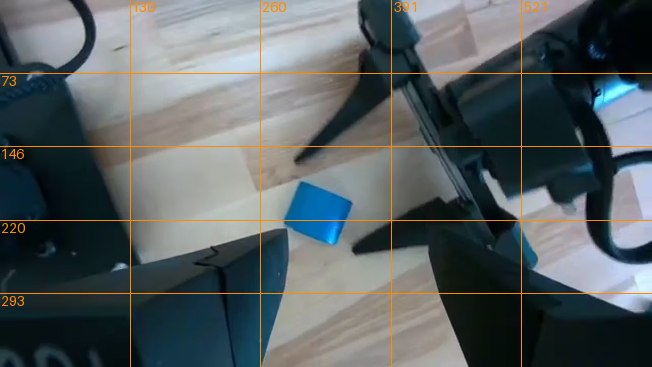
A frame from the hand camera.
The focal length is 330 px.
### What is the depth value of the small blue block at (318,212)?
Approximately 21.0 cm.

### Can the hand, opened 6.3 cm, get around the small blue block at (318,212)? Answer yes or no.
yes

